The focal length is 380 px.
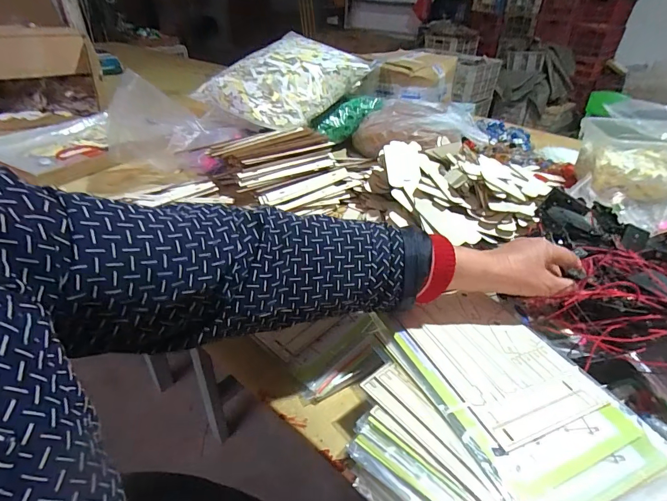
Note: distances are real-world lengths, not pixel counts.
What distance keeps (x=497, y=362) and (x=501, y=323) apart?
6.2 centimetres

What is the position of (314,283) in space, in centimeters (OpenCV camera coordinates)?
(-1.7, 3.0, 33.3)

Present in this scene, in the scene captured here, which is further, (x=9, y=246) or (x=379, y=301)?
(x=379, y=301)

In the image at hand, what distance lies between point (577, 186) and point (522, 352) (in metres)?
0.393

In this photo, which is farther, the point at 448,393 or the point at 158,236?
the point at 448,393

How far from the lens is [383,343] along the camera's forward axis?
1.305ft

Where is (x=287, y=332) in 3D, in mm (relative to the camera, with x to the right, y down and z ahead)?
(-55, 98, 449)

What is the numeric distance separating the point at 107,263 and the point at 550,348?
0.407m

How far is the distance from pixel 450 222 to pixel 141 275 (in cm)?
49.2

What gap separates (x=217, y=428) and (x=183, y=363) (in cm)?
26.2

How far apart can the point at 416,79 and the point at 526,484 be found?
1.006 meters

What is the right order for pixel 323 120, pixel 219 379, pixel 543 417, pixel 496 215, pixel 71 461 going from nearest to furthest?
1. pixel 71 461
2. pixel 543 417
3. pixel 496 215
4. pixel 323 120
5. pixel 219 379

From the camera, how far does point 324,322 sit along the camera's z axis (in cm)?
46.2

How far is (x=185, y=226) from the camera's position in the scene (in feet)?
0.907

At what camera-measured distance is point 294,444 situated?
3.435ft

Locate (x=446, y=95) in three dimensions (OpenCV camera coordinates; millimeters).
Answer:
(346, -475, 1149)

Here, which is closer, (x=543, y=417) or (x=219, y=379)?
(x=543, y=417)

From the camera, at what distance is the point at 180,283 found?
0.878 feet

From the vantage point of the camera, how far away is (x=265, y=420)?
3.525ft

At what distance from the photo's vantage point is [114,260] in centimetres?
23.5

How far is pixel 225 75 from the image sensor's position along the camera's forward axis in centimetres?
82.4

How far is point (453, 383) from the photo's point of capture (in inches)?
13.55

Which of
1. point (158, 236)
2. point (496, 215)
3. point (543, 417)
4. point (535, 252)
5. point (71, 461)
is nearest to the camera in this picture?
point (71, 461)
